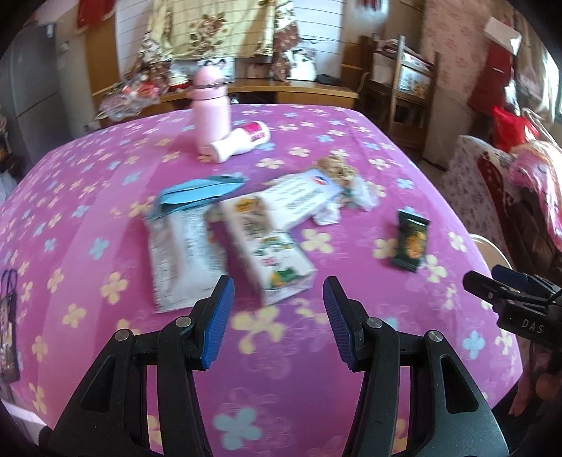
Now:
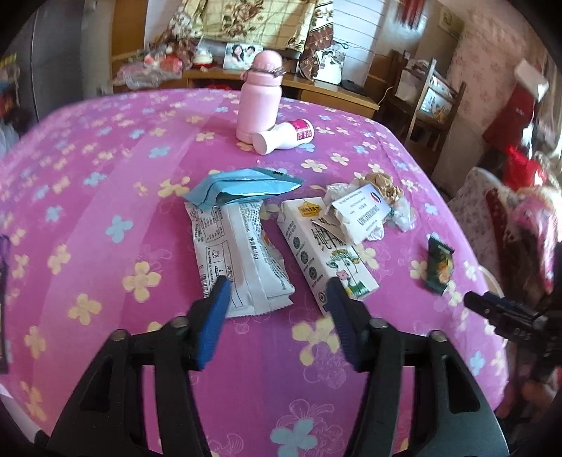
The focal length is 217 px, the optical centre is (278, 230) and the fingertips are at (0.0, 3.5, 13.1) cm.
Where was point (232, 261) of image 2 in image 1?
[175, 261]
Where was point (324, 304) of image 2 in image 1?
[260, 293]
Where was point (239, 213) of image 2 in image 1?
[180, 219]
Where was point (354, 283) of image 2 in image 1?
[282, 268]
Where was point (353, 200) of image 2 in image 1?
[287, 187]
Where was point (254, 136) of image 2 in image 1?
[210, 148]
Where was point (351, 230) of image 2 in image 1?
[275, 216]
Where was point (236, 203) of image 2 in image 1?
[179, 211]
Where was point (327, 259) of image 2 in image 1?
[253, 248]
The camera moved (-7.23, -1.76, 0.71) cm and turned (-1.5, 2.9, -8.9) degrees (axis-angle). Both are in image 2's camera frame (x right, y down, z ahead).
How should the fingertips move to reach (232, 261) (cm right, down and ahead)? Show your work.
Same point in image 1: (175, 261)
Lens distortion: too large to triangulate
Depth by eye ≈ 17.2 cm
Right of the camera = (x - centre x) * depth / focal length = (232 - 278) * 17.2 / 217 = -3.6 cm
Down from the camera = (y - centre y) * depth / focal length = (261 - 230) * 17.2 / 217 = 2.5 cm
Offset = (right, down, depth) - fingertips = (-3.6, 2.5, 17.2) - (0.0, 3.5, 13.1) = (-3.6, -1.0, 4.1) cm
Between the fingers? no
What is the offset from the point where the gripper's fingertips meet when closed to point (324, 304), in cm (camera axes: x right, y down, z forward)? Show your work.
Same point in image 1: (260, 293)
Lens distortion: small
Corrected for the turn = (260, 293) rotated by (1.5, -2.9, 8.9) degrees = (240, 283)
Disparity in x = 240 - 324 = -84 px
Pixels from centre = 240 - 278 = -38 px
Depth = (focal length * move right - pixels from centre * move ahead) / disparity = (217 * (-7.23) - (-38) * 0.71) / (-84) = (-1568.91 - (-26.98)) / (-84) = -1541.93 / (-84) = 18.4 cm
Right of the camera ≈ 4.1 cm
Down from the camera ≈ 6.6 cm
Offset = (right, down, depth) - fingertips = (4.1, 6.6, 18.4) - (0.0, 3.5, 13.1) = (4.1, 3.1, 5.3) cm
Between the fingers? no
